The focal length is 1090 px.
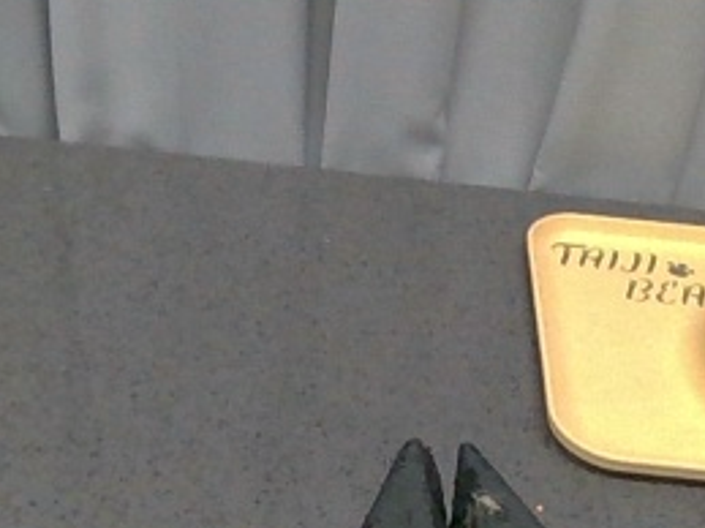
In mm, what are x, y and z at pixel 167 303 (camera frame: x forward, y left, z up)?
(608, 104, -22)

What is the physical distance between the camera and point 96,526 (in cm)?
46.1

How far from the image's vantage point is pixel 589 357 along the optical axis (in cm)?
59.0

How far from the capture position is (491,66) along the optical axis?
0.702 metres

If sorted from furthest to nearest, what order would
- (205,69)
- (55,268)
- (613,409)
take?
(205,69), (55,268), (613,409)

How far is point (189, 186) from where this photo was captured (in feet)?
2.381

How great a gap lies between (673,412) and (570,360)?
6.1cm

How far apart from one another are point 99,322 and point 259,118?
214 mm

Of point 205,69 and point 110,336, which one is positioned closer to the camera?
point 110,336

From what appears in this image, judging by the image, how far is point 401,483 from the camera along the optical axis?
0.295 feet

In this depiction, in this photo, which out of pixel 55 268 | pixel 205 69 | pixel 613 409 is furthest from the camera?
pixel 205 69

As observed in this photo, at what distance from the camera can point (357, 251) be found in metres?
0.671

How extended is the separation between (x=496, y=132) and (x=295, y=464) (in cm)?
31.3

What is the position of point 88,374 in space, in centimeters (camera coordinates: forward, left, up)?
(55.0, 13.5, -5.6)

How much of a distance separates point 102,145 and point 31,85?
6.3 cm

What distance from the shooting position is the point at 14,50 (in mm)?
741

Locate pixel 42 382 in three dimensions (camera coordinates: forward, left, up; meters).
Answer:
(0.541, 0.156, -0.060)

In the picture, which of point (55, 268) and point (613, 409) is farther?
point (55, 268)

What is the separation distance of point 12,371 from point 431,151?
32.4 centimetres

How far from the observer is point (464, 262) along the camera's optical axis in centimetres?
66.7

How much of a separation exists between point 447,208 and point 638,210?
12.9 centimetres

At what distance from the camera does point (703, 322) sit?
0.626 m
